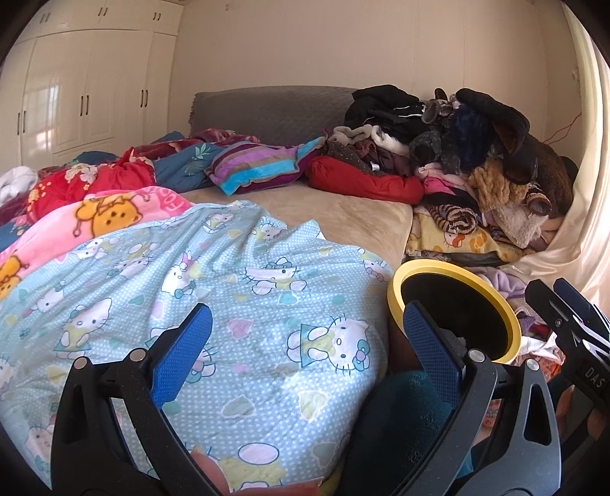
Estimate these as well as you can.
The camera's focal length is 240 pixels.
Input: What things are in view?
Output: A bed, blankets, a striped pillow, a pile of clothes, a bin, white cupboards, a curtain and black grippers with blue pads.
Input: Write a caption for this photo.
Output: A gripper's view of a messy bedroom with rumpled blankets and a big heap of clothes.
Input: What distance is the cat-print quilt seen at (214, 290) from the camera at in mm? Digits only.
Output: 344
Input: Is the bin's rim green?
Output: No, it's yellow.
Input: 300 millimetres: is the bed seen at (336, 214) farther than that from the camera? (Y/N)
Output: Y
Input: Roughly how far is the bed seen at (336, 214) from the cat-print quilt seen at (214, 290) in the actual scene in mm? Digits only.
Output: 477
Input: How far does the bin seen at (397, 301) lie from the point of view of this shot in mm? Digits only.
Output: 305
